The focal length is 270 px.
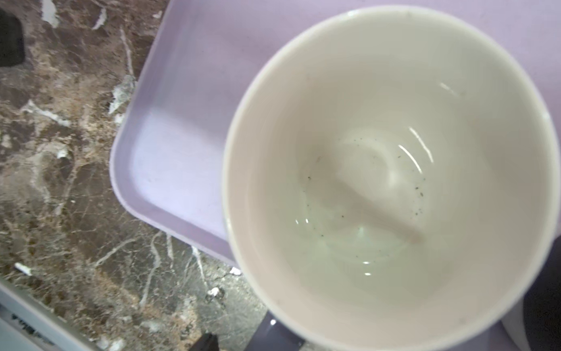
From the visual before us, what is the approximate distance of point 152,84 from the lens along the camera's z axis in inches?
7.48

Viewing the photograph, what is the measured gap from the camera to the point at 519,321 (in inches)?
4.18

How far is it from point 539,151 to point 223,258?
14.3 centimetres

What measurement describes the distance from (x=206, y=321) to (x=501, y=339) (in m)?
0.17

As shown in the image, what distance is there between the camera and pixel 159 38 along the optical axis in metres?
0.18

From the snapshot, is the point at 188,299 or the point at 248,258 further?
the point at 188,299

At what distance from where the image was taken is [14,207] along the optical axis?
0.22 metres

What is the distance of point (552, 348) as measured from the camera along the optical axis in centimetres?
8.2

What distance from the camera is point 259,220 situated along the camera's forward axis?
85mm

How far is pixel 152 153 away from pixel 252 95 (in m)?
0.13

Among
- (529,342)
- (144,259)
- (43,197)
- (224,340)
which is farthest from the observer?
(43,197)

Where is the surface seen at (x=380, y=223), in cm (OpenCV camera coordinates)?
(5.6, 2.5, 14.5)

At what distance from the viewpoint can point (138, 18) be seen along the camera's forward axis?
21.0 cm

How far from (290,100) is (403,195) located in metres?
0.09

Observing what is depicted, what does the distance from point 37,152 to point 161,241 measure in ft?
0.39

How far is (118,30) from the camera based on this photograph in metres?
0.21

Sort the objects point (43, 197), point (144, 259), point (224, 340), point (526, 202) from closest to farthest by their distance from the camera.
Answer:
point (526, 202), point (224, 340), point (144, 259), point (43, 197)

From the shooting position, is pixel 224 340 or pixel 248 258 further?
pixel 224 340

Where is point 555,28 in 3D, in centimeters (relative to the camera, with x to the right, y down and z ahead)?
(14.9, -7.4, 13.6)

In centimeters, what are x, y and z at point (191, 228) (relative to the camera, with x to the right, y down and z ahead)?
(-5.3, 3.1, 17.2)

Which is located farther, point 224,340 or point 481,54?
point 224,340

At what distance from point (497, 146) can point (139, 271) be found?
0.20 metres

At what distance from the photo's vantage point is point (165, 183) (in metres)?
0.18
